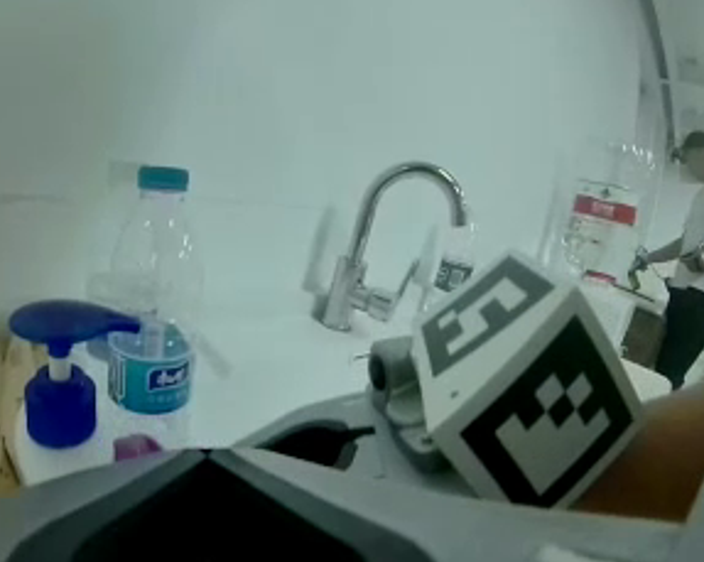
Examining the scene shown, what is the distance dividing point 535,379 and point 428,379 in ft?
0.125

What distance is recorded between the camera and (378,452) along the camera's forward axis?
0.521 feet

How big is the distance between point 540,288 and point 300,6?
0.484 m

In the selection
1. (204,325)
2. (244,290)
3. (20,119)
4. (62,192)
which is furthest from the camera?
(244,290)

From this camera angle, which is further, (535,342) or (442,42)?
(442,42)

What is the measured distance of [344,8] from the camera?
0.482 m

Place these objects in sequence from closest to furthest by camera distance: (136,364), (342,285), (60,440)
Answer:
(60,440), (136,364), (342,285)

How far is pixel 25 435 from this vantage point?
10.1 cm

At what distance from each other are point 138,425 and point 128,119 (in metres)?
0.317

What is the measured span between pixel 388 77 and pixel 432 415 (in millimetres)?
592

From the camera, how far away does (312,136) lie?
508 millimetres

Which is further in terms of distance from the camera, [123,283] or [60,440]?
[123,283]

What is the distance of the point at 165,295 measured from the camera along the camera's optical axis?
0.697 feet

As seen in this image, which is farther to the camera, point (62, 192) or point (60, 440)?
point (62, 192)

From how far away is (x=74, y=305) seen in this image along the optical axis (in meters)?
0.114

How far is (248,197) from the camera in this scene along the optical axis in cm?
46.5

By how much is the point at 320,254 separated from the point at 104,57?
408 mm

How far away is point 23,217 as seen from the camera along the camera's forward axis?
0.270 m

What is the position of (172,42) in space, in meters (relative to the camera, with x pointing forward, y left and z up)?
(0.331, 0.178, 0.269)

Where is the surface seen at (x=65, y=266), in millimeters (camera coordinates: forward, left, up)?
(317, 304, 14)

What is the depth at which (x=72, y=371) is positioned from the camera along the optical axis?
0.372ft

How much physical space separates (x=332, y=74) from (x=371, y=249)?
0.981 feet

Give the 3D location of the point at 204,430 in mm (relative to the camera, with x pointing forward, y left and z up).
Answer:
(302, 122, -137)
